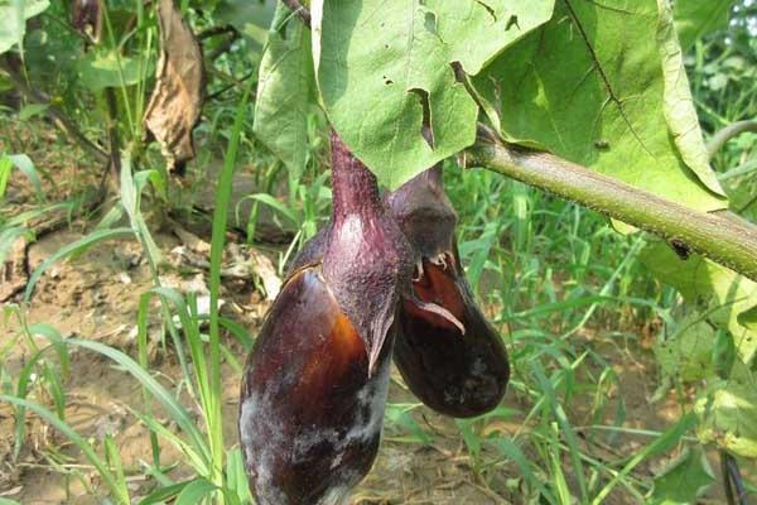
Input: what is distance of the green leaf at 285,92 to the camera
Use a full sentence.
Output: The green leaf at 285,92 is at a depth of 66.8 cm.
